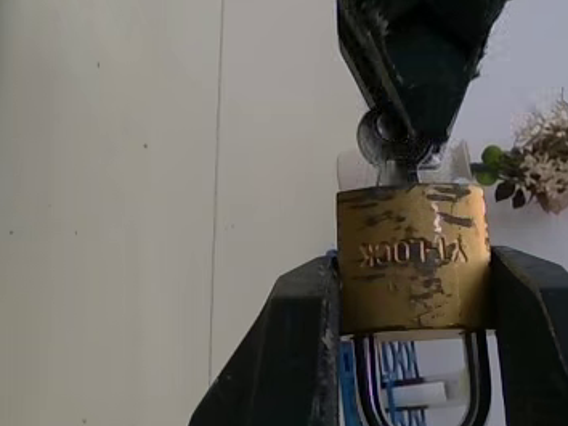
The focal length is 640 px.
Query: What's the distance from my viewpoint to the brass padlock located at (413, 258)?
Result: The z-distance from the camera to the brass padlock located at (413, 258) is 10 cm.
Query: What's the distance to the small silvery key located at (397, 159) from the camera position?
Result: The estimated depth of the small silvery key located at (397, 159) from the camera is 10 cm.
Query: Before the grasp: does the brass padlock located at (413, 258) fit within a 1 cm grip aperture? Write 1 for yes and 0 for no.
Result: 0
